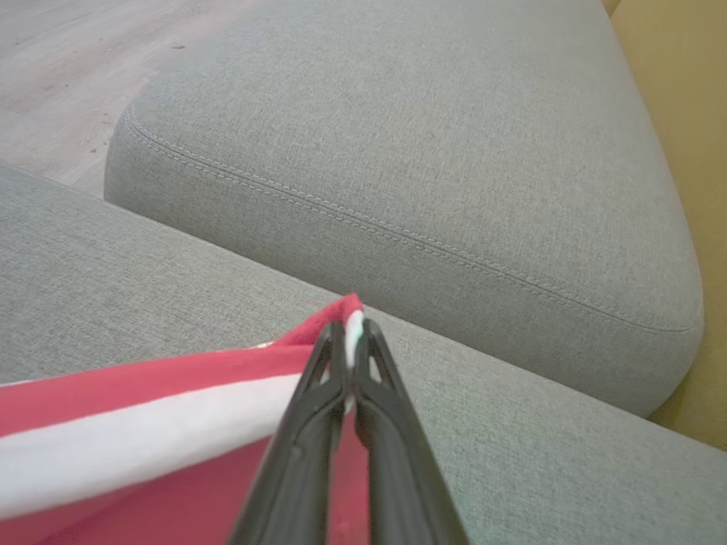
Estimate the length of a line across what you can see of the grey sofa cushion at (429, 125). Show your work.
Physical size ≈ 49.6 cm
Edges: (213, 39), (687, 229)
Apparent size = √((687 − 213)² + (229 − 39)²) = 511 px
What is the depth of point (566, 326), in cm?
30.4
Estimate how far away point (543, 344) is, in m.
0.311
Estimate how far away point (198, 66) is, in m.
0.371
